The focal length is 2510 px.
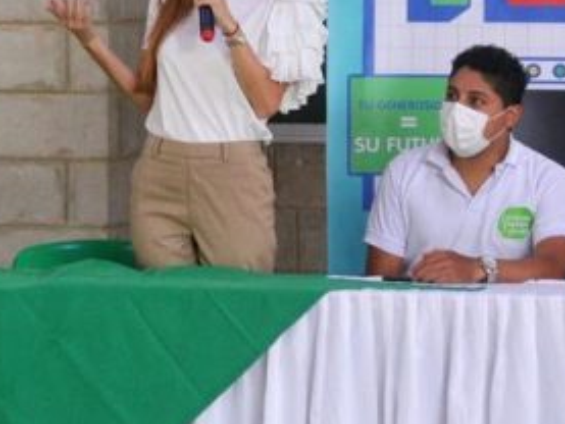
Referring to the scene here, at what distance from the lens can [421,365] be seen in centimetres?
498

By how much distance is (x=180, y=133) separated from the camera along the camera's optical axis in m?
6.07

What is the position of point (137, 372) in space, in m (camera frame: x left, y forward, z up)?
(0.29, 5.02, -0.32)

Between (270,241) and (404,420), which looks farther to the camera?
(270,241)

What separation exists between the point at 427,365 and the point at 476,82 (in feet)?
3.34

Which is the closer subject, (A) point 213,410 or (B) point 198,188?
(A) point 213,410

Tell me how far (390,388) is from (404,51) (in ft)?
5.35

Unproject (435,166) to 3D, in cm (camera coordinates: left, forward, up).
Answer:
(-36, 592, 11)

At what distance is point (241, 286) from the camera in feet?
16.4

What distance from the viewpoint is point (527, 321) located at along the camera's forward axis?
16.2ft

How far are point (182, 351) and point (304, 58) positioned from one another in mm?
1220

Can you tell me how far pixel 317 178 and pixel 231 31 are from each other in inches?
88.4

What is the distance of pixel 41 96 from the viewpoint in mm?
7456

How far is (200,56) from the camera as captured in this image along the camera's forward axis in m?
6.01

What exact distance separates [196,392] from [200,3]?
3.98 feet

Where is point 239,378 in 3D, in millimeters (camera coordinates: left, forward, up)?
(85, 5015, -331)

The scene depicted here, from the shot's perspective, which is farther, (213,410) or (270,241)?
(270,241)

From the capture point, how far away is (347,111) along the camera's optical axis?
6470 mm

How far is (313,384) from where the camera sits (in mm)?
5012

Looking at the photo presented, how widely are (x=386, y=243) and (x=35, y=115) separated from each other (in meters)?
1.83

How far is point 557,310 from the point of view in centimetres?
495
